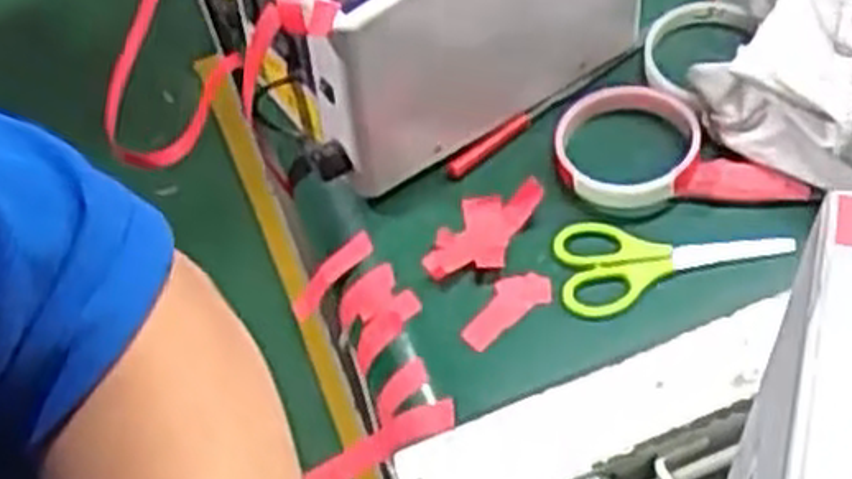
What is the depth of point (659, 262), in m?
0.64
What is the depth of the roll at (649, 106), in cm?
68.0
